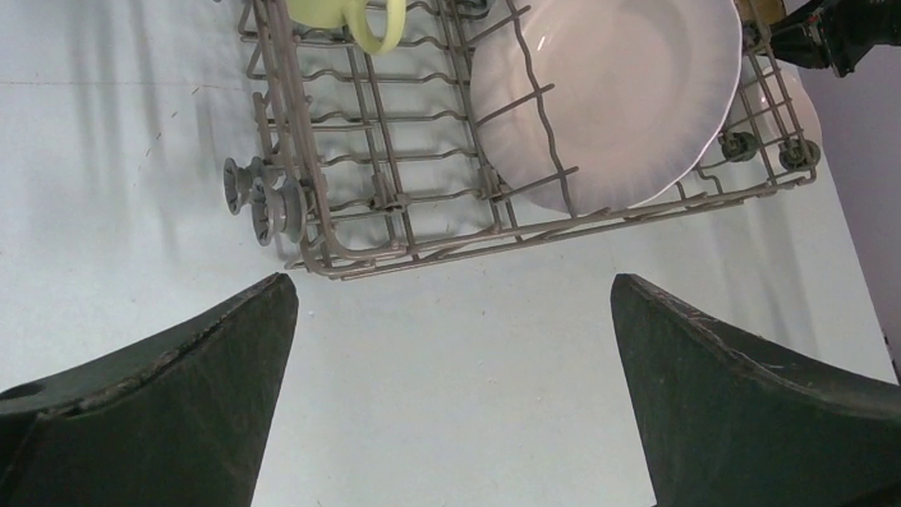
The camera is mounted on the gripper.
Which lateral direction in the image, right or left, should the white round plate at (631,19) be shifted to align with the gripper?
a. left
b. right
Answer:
a. left
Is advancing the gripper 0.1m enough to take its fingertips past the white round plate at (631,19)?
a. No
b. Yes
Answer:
a. No
